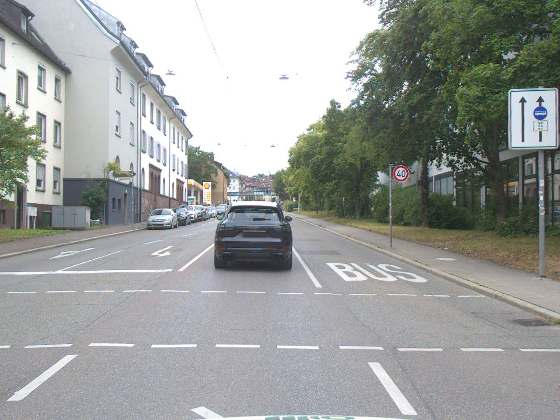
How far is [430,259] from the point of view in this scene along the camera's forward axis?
54.0 ft

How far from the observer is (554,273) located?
41.2 ft

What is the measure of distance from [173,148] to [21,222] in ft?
113

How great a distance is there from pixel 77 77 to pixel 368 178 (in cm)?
2728

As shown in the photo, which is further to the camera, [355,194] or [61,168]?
[355,194]

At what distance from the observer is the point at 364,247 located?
22.9 metres

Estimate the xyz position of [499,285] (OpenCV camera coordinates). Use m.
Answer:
(4.37, 1.43, 11.27)

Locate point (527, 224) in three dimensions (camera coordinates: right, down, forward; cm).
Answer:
(953, 53, 2177)

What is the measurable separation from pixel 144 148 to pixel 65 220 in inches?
689

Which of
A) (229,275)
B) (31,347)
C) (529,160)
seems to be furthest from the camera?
(529,160)

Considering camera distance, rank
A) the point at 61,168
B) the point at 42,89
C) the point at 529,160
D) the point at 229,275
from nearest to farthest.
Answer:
the point at 229,275 → the point at 529,160 → the point at 42,89 → the point at 61,168

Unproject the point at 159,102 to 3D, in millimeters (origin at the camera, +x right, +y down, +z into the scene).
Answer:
(-11788, -10034, 55099)

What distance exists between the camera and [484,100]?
13.9 metres

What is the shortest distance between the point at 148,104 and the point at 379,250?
117 ft

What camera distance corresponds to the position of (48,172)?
35.5m

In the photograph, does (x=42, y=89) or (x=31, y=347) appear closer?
(x=31, y=347)

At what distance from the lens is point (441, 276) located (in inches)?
529

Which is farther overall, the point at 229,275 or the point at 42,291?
the point at 229,275

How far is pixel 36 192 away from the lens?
1322 inches

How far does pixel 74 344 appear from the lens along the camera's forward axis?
21.2 ft

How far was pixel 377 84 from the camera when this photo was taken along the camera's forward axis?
2594 cm

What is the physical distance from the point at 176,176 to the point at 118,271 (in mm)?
55029

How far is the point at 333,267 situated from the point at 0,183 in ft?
51.8
